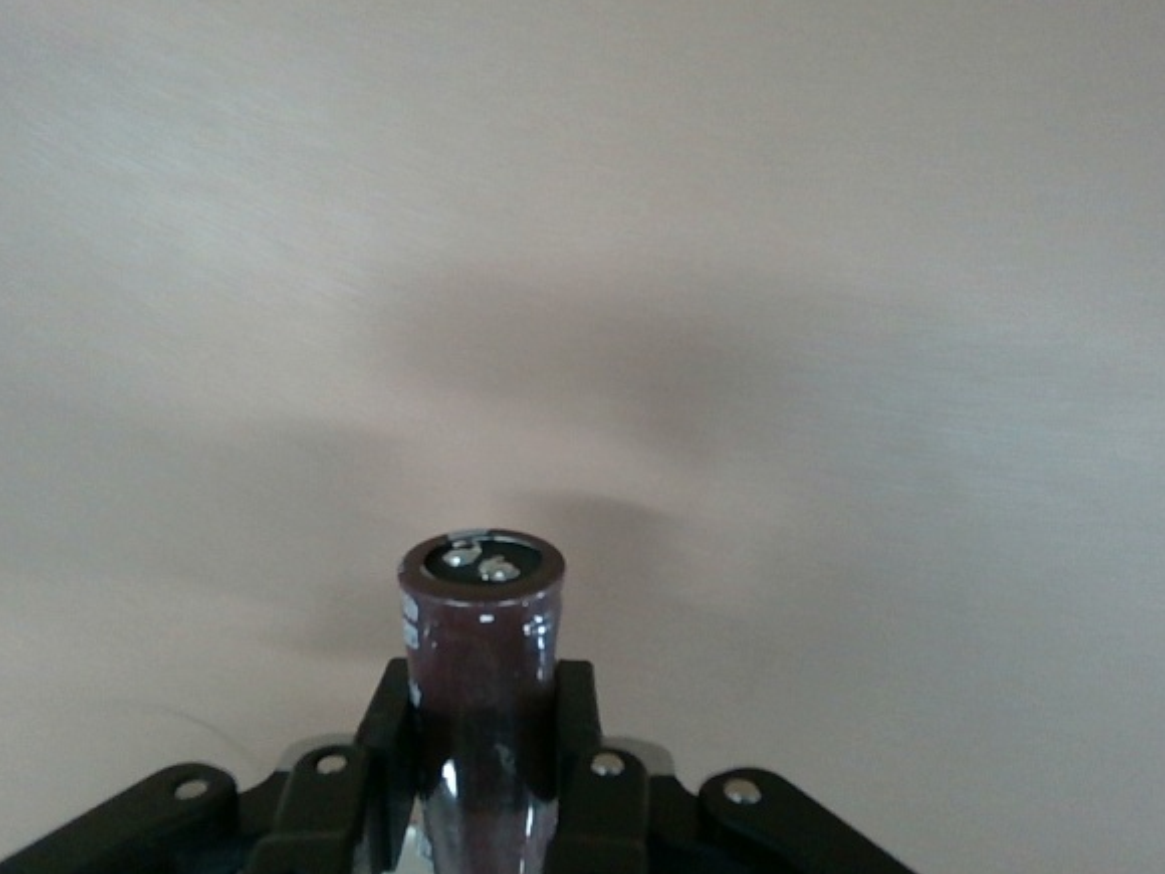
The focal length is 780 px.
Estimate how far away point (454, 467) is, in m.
0.20
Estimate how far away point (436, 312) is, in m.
0.20
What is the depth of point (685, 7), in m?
0.18
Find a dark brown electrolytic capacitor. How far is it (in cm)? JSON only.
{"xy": [483, 653], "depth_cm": 13.0}
